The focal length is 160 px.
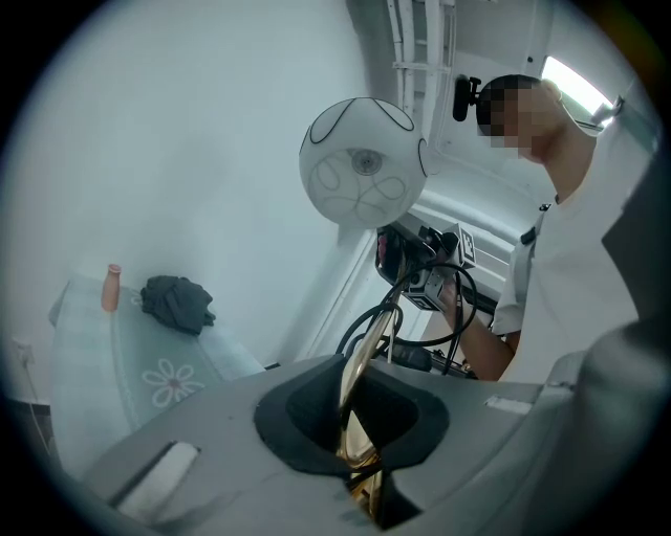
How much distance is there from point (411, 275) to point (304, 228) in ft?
3.097

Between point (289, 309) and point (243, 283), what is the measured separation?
1.899ft

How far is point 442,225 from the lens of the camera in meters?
1.077

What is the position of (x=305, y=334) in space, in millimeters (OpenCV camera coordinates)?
(-283, 584, 1321)

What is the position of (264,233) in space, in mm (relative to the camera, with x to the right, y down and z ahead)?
(-399, -190, 810)

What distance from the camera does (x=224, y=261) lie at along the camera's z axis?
658 millimetres

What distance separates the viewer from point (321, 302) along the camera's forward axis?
131.8cm

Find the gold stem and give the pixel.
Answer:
[368, 345]

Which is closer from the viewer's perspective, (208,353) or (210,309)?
(208,353)

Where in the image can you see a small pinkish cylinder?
(110, 289)

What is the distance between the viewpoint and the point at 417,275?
0.244 meters

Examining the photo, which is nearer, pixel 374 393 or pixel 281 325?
pixel 374 393

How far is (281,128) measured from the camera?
1.952 ft

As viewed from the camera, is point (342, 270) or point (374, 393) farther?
point (342, 270)

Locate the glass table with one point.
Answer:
(115, 365)

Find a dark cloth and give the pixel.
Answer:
(176,302)

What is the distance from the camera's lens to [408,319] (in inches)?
50.34

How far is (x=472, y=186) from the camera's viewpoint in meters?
1.327

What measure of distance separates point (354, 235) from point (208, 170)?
1.344 m

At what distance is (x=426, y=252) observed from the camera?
9.35 inches

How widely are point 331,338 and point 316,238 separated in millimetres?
811
